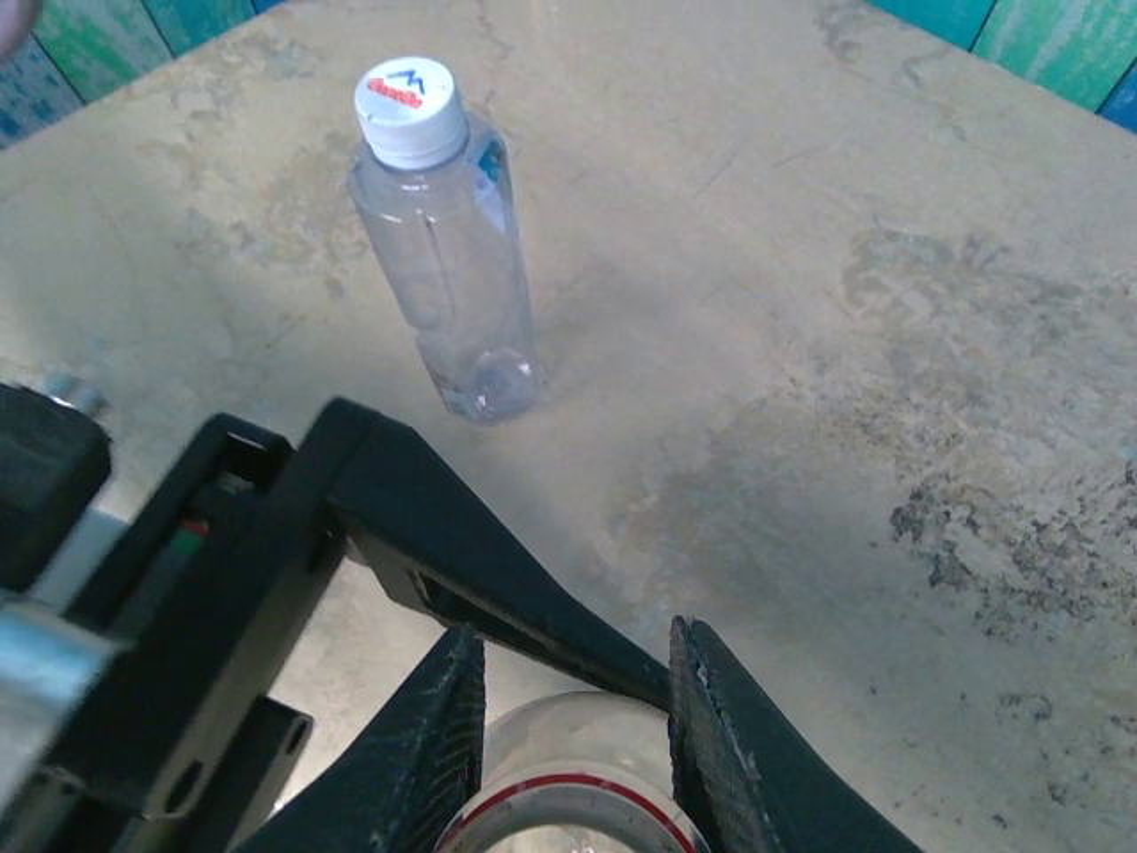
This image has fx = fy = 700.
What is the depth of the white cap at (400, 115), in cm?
21.1
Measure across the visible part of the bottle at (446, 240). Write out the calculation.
Actual size ≈ 5.3 cm
Opposite edges: (376, 251), (518, 229)
Size in pixels = √((518 − 376)² + (251 − 229)²) = 144 px
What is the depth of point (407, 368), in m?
0.380
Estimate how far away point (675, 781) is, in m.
0.091
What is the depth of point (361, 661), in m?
0.309
